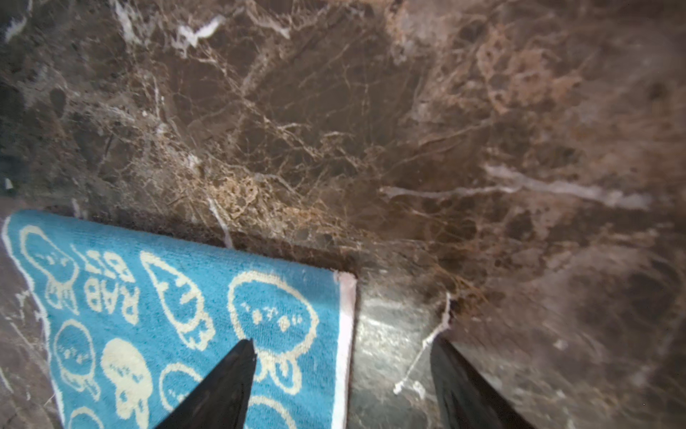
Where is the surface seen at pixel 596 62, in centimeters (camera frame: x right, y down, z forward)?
(7.6, -4.3, 7.1)

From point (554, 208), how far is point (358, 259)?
73 mm

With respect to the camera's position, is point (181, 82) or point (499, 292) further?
point (181, 82)

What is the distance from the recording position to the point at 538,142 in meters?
0.08

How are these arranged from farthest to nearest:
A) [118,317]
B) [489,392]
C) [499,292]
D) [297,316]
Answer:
[118,317] → [297,316] → [499,292] → [489,392]

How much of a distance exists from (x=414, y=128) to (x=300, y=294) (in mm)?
82

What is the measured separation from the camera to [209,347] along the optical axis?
13.5 cm

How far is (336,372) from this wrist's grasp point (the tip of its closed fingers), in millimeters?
27

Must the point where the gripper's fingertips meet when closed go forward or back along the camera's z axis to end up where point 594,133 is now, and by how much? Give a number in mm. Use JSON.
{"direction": "back", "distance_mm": 20}

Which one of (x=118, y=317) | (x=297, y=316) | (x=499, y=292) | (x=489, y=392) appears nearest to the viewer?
(x=489, y=392)

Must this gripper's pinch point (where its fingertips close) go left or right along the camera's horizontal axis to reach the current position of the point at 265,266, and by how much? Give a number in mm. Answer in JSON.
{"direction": "left", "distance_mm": 36}

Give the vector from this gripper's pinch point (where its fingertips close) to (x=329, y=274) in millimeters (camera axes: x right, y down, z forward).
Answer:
(-4, -25, 14)

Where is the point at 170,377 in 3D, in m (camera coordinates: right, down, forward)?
(-0.108, 0.096, 0.150)

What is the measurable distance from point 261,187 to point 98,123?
119mm

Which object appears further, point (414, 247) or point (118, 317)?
point (118, 317)

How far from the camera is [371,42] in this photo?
0.09 metres

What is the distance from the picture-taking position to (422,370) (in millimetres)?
108

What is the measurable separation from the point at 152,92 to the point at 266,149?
0.07 meters

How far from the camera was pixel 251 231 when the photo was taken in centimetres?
12.3

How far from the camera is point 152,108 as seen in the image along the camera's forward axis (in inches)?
5.10

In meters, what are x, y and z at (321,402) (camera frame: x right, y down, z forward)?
(-0.010, 0.087, 0.119)

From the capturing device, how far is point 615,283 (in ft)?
0.26

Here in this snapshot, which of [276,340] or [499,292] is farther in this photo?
[276,340]

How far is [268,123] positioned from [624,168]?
12.8cm

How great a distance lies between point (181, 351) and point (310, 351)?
0.09 meters

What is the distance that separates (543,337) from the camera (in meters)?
0.09

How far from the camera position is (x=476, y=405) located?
0.06m
